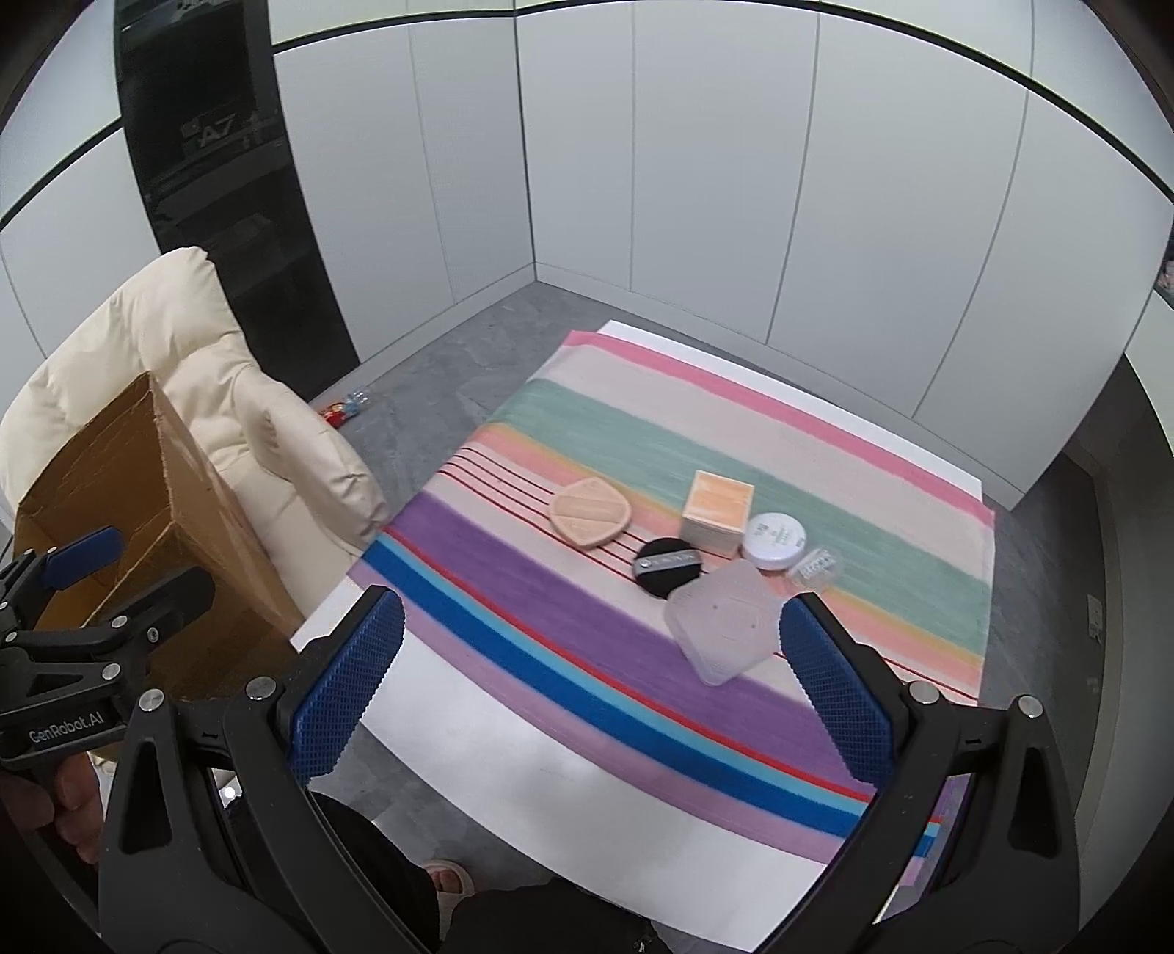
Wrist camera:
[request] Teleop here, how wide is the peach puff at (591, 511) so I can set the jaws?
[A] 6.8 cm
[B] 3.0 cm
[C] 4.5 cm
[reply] [A] 6.8 cm
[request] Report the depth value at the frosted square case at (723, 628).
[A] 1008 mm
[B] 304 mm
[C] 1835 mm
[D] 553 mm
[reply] [B] 304 mm
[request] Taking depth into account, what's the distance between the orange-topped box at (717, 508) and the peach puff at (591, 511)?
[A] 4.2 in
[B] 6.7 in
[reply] [A] 4.2 in
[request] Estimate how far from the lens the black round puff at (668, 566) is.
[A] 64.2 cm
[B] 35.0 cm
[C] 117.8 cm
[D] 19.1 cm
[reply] [B] 35.0 cm
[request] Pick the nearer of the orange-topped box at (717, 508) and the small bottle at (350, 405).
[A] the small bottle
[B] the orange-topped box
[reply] [B] the orange-topped box
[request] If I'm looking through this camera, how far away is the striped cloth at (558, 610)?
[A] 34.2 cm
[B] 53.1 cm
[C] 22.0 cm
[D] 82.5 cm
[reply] [A] 34.2 cm
